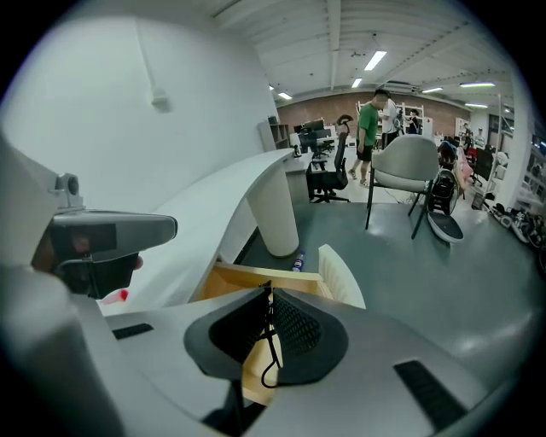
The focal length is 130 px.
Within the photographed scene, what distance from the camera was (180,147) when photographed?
600mm

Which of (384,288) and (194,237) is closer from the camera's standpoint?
(194,237)

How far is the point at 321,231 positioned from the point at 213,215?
3.591 ft

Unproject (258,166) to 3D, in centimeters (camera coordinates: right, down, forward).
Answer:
(-4.7, -23.9, 50.6)

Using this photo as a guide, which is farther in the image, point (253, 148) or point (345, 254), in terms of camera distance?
point (253, 148)

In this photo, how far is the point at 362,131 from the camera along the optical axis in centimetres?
141.7

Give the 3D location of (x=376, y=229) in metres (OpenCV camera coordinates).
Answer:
(0.962, 0.046, 0.971)

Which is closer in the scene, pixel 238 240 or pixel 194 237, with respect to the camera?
pixel 194 237

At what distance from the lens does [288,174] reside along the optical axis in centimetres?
144.5

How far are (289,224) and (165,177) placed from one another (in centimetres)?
79.8

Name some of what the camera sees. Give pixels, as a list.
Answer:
- thin black cord [274,356]

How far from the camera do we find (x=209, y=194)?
36.9cm

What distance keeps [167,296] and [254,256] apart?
1.04 meters

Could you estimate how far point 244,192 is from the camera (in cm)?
29.5

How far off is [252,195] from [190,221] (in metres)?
0.48

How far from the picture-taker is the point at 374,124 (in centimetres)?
134.7

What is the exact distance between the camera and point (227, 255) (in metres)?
0.97

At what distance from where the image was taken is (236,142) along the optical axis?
3.332 feet
